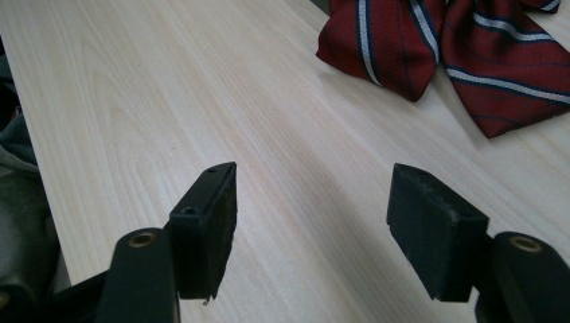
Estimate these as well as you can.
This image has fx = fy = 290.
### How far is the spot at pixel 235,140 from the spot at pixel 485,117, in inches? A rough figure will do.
about 5in

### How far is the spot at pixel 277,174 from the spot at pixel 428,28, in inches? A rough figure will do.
about 4in

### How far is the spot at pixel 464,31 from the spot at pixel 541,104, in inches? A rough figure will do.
about 2in

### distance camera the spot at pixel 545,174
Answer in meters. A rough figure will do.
about 0.14m

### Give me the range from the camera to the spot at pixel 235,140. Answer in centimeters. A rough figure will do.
about 18cm

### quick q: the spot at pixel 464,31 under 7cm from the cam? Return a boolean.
false

